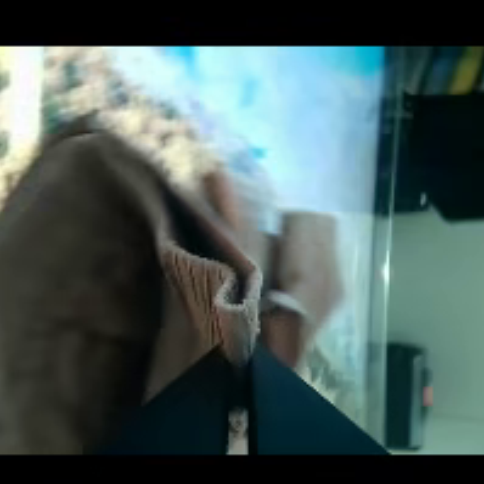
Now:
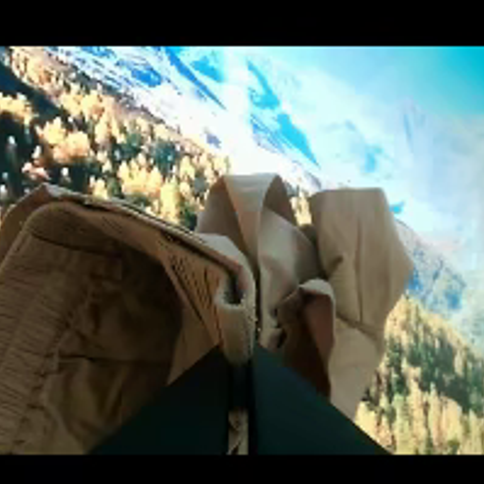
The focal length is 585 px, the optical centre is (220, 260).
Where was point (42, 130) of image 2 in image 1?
out of view
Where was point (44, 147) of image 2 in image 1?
out of view
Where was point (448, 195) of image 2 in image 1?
[299, 150]
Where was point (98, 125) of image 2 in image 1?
out of view
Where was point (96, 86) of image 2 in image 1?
out of view
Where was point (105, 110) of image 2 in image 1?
out of view
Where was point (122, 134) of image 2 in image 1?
out of view
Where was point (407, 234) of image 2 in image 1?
[263, 184]
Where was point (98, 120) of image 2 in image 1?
out of view
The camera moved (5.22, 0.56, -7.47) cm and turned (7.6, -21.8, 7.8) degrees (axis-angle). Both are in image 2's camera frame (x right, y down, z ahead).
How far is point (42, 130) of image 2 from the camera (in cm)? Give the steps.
In image 1: out of view, so can't triangulate
Depth by eye ≈ 32.7 cm
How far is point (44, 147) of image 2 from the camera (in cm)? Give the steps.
In image 1: out of view, so can't triangulate
Depth by eye ≈ 32.6 cm
